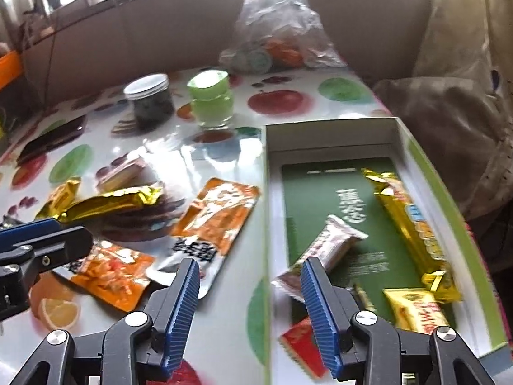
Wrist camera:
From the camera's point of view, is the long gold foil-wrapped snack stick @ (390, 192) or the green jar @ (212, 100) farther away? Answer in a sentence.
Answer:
Of the green jar @ (212, 100) and the long gold foil-wrapped snack stick @ (390, 192), the one sitting further away is the green jar.
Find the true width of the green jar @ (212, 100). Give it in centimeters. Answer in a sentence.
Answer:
To grasp the green jar @ (212, 100), the gripper must open about 5.4 centimeters.
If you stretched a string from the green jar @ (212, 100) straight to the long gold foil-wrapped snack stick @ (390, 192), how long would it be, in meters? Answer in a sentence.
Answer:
Between the green jar @ (212, 100) and the long gold foil-wrapped snack stick @ (390, 192), the distance is 0.237 meters.
